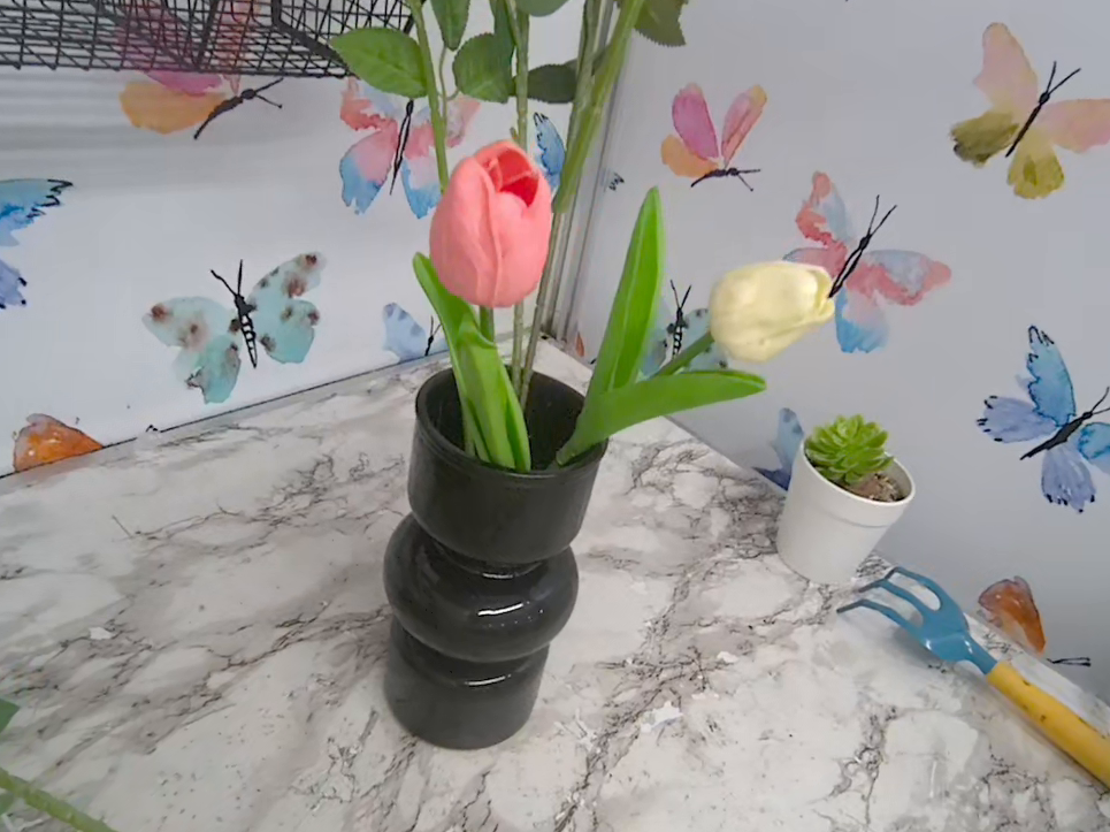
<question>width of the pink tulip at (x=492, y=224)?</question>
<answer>Approximately 3.2 cm</answer>
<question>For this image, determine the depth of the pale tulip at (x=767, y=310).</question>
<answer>Approximately 26.3 cm</answer>
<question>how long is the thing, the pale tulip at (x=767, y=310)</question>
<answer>Approximately 4.2 cm</answer>
